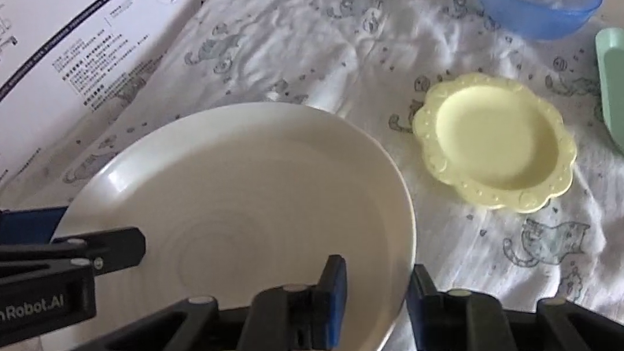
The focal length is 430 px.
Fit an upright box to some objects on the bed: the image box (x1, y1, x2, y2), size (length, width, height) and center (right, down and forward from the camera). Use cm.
yellow scalloped plate: [413, 73, 577, 213], [9.3, 9.2, 1.6], [10.7, -2.0, 23.0] cm

